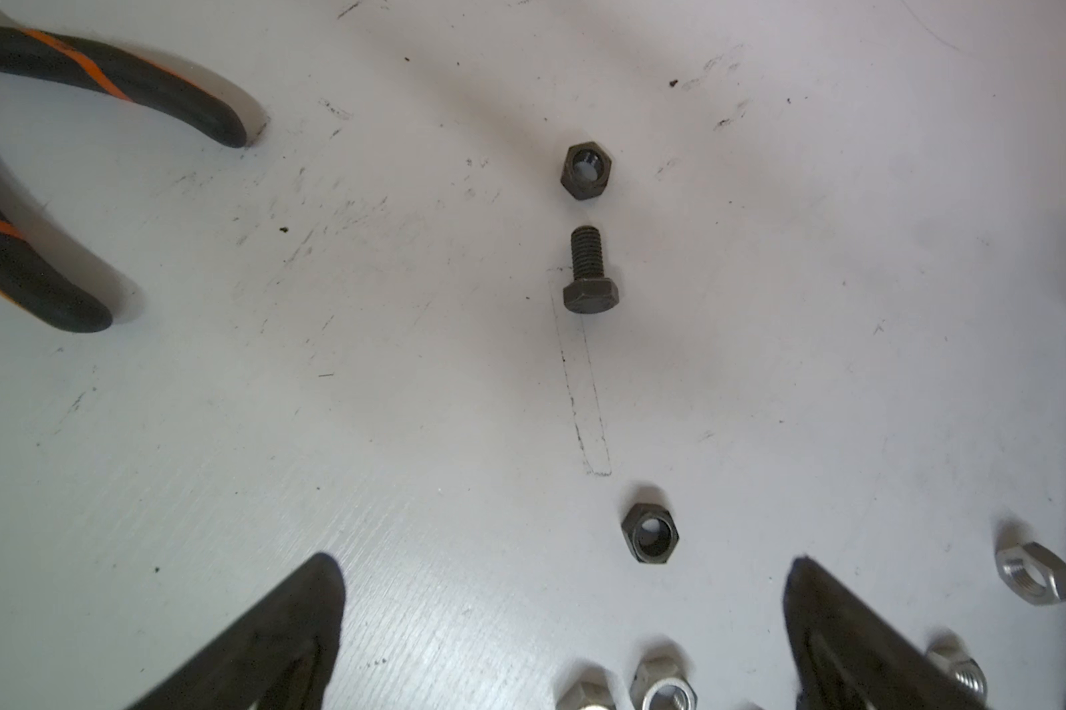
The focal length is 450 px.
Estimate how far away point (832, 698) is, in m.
0.08
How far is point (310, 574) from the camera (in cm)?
8.6
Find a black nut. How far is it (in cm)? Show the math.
Position in the image: (650, 532)
Opposite edges: (623, 533), (678, 533)
Span in pixels = 678 - 623 = 55 px
True span: about 2.4 cm
Depth = focal length * true span / span in pixels = 450 * 2.4 / 55 = 19.6 cm
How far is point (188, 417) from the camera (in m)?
0.17
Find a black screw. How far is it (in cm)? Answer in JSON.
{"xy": [590, 278], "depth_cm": 18.7}
